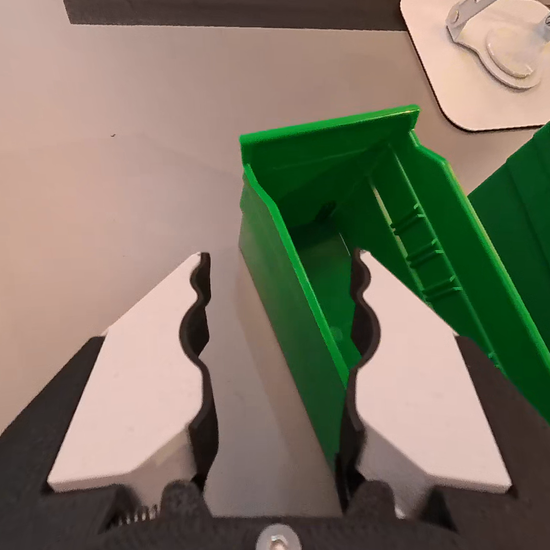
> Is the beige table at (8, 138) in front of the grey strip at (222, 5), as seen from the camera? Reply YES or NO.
YES.
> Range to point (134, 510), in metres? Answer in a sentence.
In camera coordinates, point (134, 510) has a depth of 0.063 metres.
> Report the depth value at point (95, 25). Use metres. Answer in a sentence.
The camera is separated from point (95, 25) by 0.291 metres.
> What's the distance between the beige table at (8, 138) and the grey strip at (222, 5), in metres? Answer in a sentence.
The estimated distance from the grey strip at (222, 5) to the beige table at (8, 138) is 0.209 metres.
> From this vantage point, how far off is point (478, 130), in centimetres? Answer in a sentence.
The range from the camera to point (478, 130) is 35.9 centimetres.
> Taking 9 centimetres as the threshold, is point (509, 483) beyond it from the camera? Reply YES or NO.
NO.
